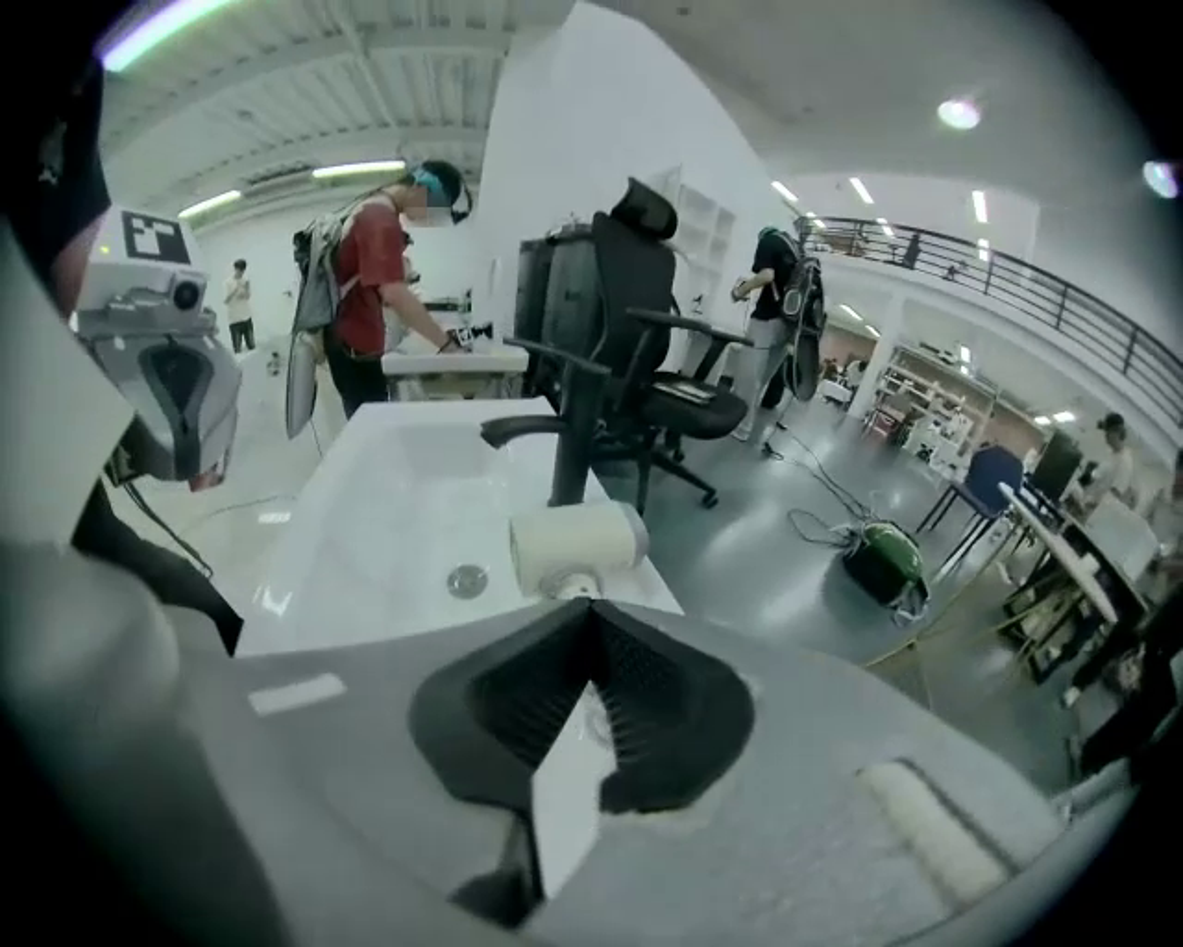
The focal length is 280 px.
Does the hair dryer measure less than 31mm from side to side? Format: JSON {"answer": false}
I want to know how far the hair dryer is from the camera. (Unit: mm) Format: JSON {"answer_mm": 224}
